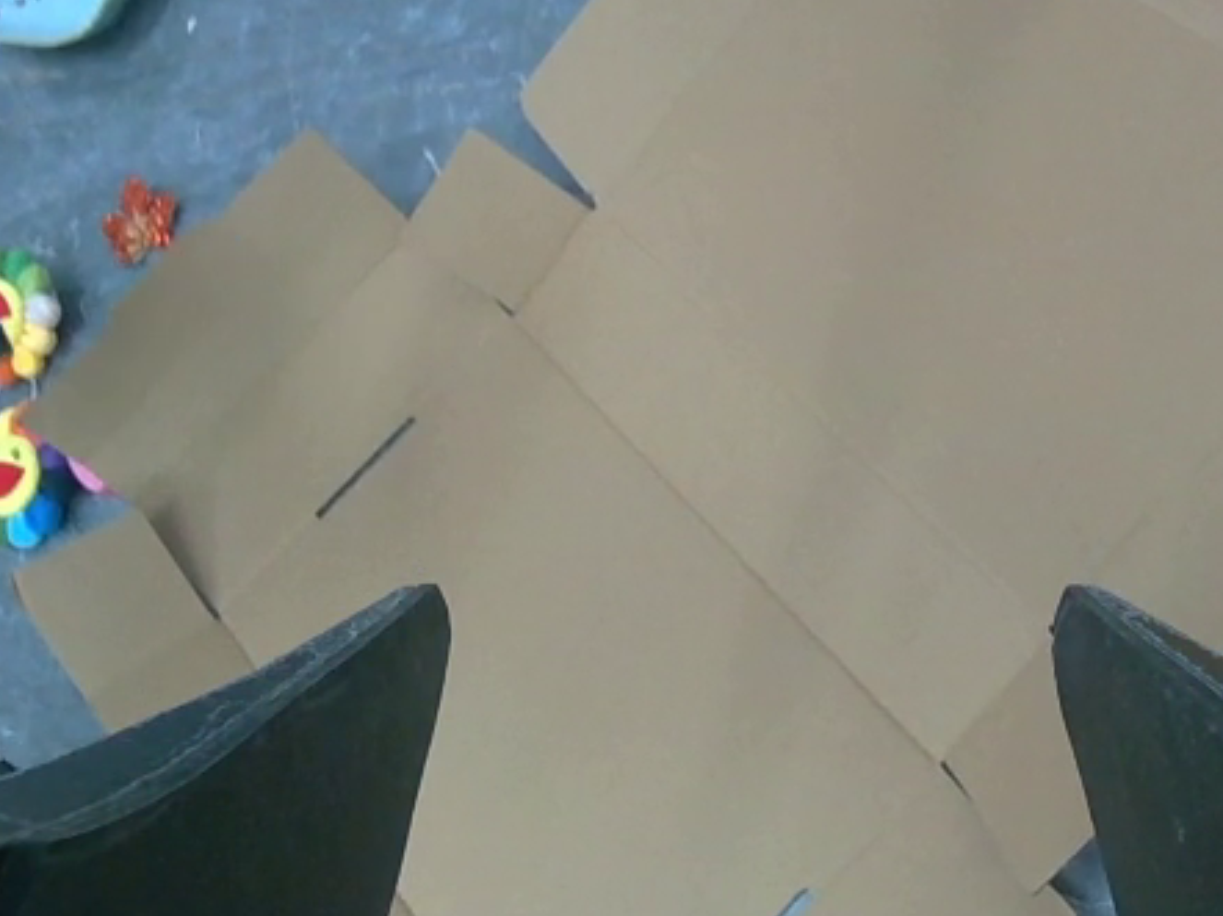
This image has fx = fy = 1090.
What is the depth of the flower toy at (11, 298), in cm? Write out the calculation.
True span ≈ 6.8 cm
Opposite edges: (8, 249), (18, 379)
Span in the image = √((18 − 8)² + (379 − 249)²) = 130 px
Distance from the camera = focal length × true span / span in the image = 1090 × 6.8 / 130 = 57.0 cm
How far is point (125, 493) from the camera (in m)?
0.481
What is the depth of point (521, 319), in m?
0.465
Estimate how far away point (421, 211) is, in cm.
45.3
